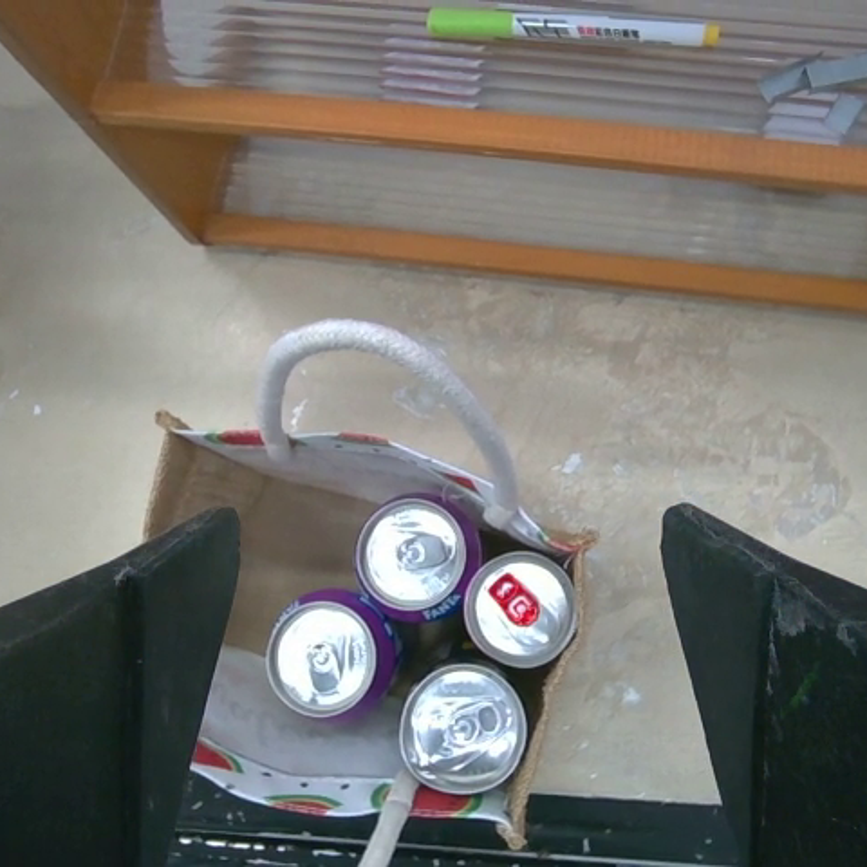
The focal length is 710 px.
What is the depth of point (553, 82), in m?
0.349
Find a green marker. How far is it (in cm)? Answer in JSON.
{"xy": [701, 35], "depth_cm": 33.7}
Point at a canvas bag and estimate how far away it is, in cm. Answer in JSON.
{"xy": [304, 495], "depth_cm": 46.7}
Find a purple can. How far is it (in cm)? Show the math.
Pixel: (331, 654)
Edges: (317, 718), (349, 590)
Size in pixels = sqrt((349 - 317)^2 + (718 - 590)^2) = 132 px
Physical size: about 6.1 cm
Distance from the camera = focal length * physical size / size in pixels = 710 * 6.1 / 132 = 32.8 cm
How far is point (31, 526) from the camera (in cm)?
48.1
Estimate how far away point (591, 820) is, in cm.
43.6
